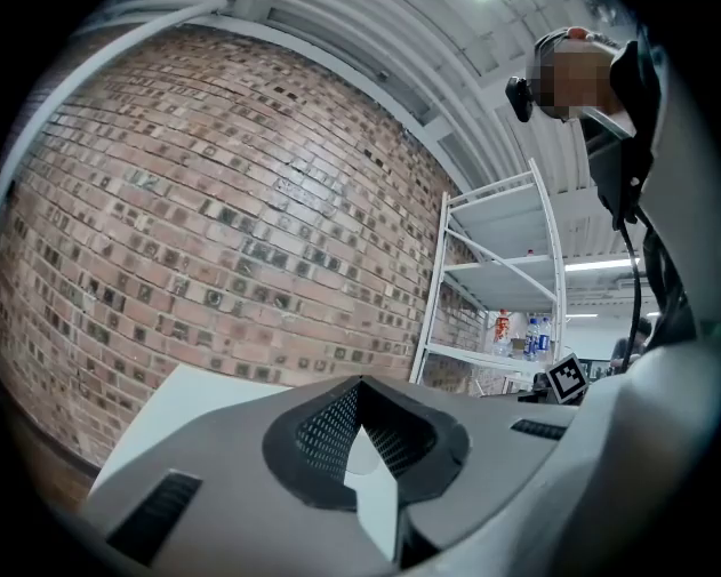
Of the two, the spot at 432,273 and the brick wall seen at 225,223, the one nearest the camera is the brick wall seen at 225,223.
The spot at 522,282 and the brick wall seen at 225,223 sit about 133.9 cm from each other.
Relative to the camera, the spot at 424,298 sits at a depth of 91.4 cm.
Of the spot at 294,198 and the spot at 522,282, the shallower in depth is the spot at 294,198.
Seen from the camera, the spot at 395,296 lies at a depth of 79.5 cm.
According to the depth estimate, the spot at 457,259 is 117.9 cm from the camera.
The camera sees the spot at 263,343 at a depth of 48.5 cm.
